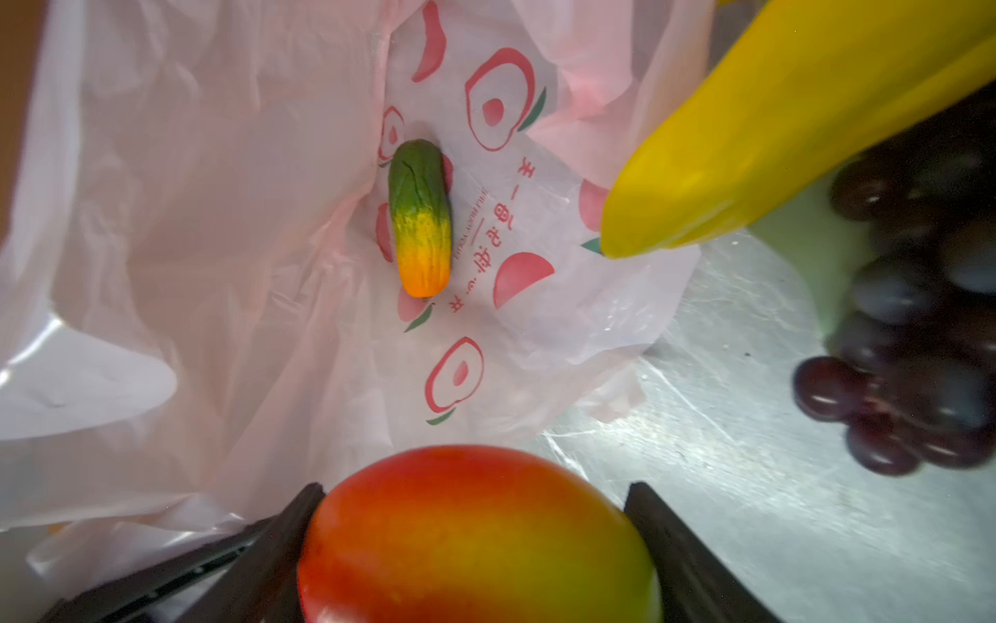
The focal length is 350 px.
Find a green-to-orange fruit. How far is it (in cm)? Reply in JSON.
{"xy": [458, 533], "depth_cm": 6.4}
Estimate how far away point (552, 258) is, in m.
0.251
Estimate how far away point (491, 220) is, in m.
0.285
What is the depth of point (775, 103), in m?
0.069
